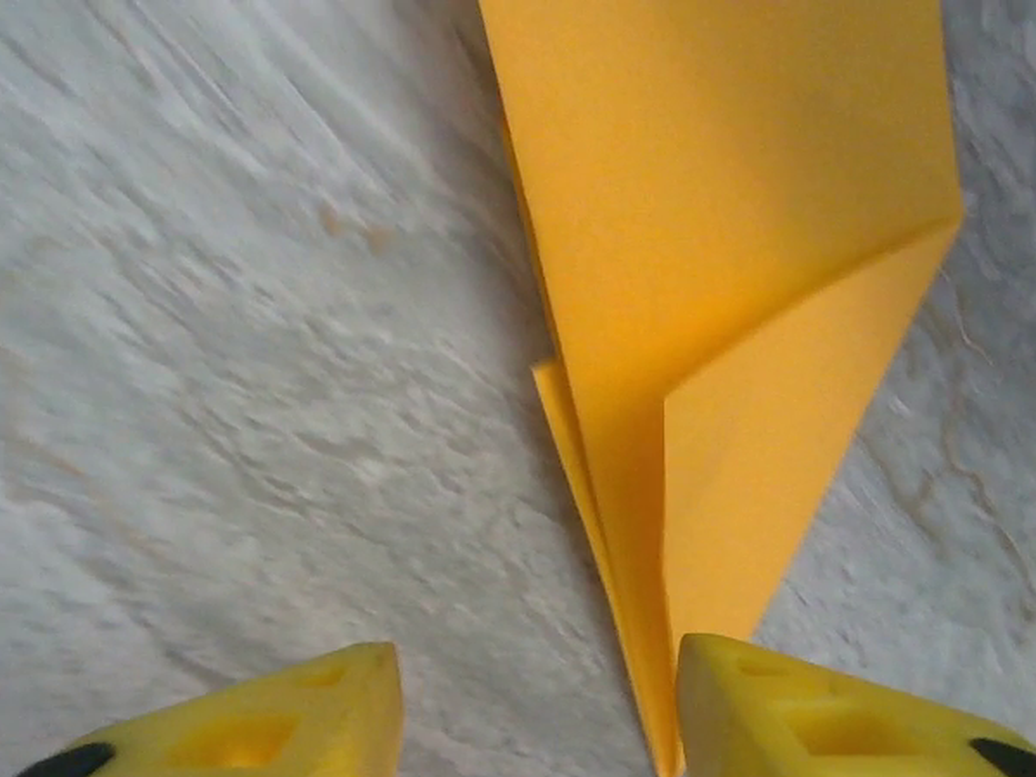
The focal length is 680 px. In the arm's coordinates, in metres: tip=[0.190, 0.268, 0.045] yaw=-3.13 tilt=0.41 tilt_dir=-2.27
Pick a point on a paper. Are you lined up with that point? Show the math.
Paper: pixel (735, 168)
Going straight down, the gripper lands at: (491, 585)
Gap right in the image ≈ 0.047 m
Gap up in the image ≈ 0.075 m
Image right, in the arm's axes = (cos(yaw), sin(yaw)) = (cos(-3.13), sin(-3.13)) = (-1.000, -0.012)
Image up, in the arm's axes = (-sin(yaw), cos(yaw)) = (0.012, -1.000)
Move = gap right * image right + gap up * image up = 0.047 * (-1.000, -0.012) + 0.075 * (0.012, -1.000) = (-0.046, -0.076) m
New position = tip + move = (0.190, 0.268) + (-0.046, -0.076) = (0.144, 0.192) m
Distance to move = sqrt((-0.046)^2 + (-0.076)^2) = 0.089 m
Lined up (within 0.02 m)? 0.089 >= 0.02, so no
